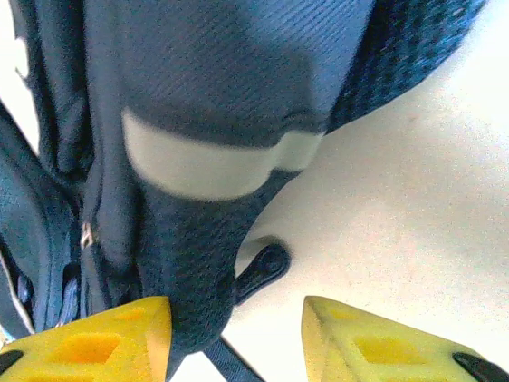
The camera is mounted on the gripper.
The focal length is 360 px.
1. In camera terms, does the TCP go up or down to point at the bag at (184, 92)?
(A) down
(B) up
(B)
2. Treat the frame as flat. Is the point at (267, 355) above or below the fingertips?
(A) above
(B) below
(B)
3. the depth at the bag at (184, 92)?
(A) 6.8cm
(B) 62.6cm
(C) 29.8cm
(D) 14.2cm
(A)
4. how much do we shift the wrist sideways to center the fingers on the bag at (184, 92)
Left 1.0cm.
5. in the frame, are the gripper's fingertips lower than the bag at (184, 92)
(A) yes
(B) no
(A)
